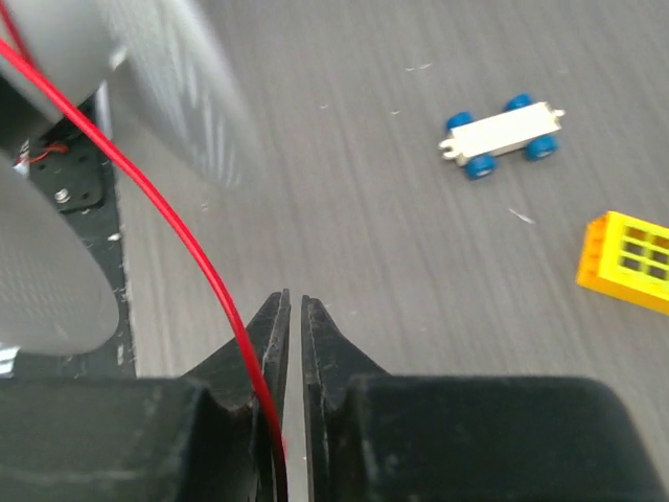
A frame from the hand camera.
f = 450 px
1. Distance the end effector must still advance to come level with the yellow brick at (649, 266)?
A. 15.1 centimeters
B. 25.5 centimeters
A
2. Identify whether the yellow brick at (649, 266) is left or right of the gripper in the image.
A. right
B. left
A
